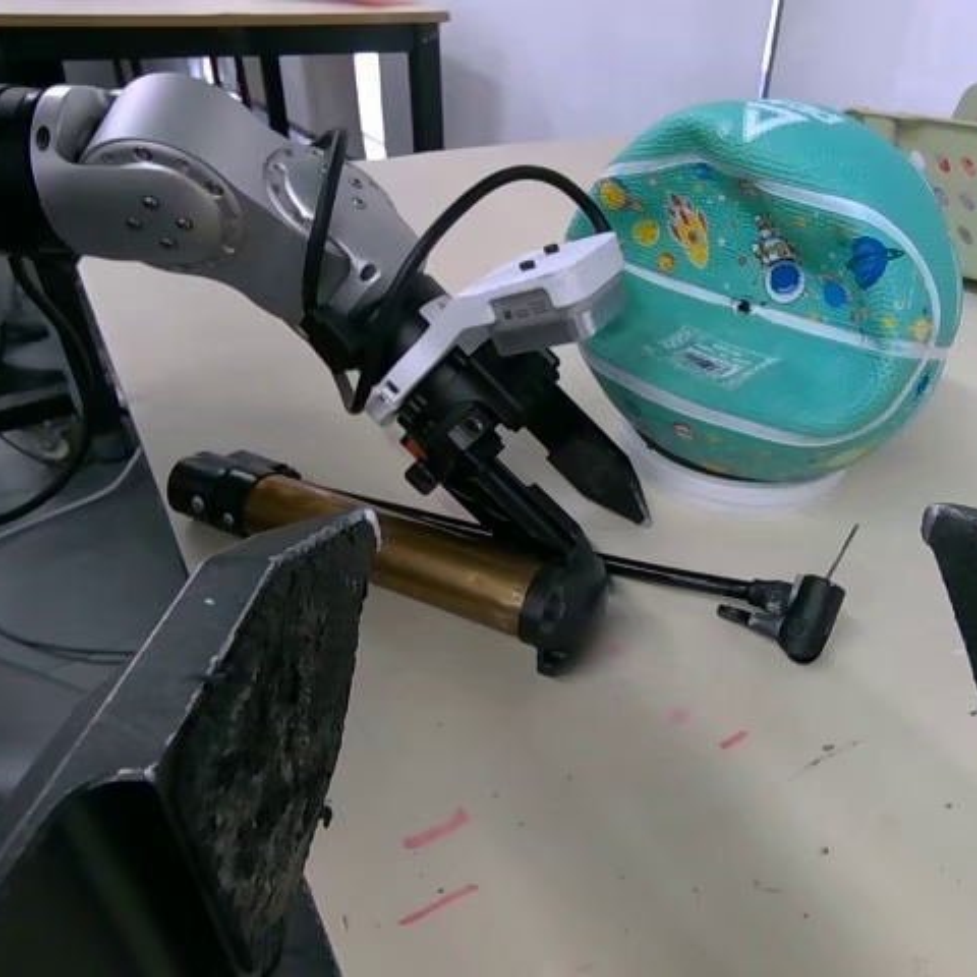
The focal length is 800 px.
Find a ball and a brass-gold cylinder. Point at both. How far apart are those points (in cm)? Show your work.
Ball: at (782, 336), depth ≈ 31.8 cm
Brass-gold cylinder: at (461, 575), depth ≈ 28.6 cm
Gap in the image plane ≈ 15.3 cm
Depth gap = 31.8 − 28.6 = 3.2 cm
Straight-line distance = √(gap in the image plane² + depth gap²) = √(15.3² + 3.2²) = 15.6 cm
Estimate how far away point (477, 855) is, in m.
0.219
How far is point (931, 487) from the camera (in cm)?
38.1
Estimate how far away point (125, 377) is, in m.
0.424
